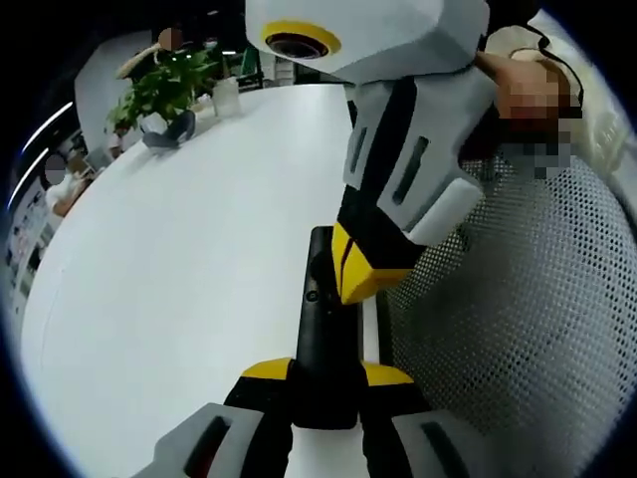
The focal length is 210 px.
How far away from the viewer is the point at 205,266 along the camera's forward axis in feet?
0.550

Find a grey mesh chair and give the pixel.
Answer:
(518, 330)

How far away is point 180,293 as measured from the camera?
5.90 inches

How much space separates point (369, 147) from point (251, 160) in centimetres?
26.0

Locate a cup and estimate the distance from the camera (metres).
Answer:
(227, 97), 0.459 metres

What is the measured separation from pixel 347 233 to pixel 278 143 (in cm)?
29.9

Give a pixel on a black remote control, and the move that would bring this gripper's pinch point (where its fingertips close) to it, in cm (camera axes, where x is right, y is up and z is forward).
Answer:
(320, 340), offset (-0.2, 0.0, -0.4)

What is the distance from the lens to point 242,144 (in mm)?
334

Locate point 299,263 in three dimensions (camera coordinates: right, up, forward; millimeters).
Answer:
(-25, -6, 170)

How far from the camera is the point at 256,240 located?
0.186 meters

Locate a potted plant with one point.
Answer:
(164,89)

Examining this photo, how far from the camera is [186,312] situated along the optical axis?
140 millimetres

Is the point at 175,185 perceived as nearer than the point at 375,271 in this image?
No

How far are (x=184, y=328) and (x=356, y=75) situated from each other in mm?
202

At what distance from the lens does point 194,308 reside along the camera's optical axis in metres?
0.143

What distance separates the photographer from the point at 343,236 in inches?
4.52

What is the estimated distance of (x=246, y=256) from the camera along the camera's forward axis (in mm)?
174

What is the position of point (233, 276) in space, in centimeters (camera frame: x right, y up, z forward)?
(-8.0, -1.7, 16.2)

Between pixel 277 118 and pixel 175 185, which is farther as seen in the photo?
pixel 277 118

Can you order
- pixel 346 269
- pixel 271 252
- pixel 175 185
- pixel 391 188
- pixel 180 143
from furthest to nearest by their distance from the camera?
pixel 180 143 > pixel 175 185 > pixel 271 252 > pixel 346 269 > pixel 391 188

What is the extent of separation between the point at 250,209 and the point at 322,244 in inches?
3.98

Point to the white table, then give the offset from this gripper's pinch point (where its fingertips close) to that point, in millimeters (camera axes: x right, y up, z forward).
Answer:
(180, 250), offset (-151, 56, 54)
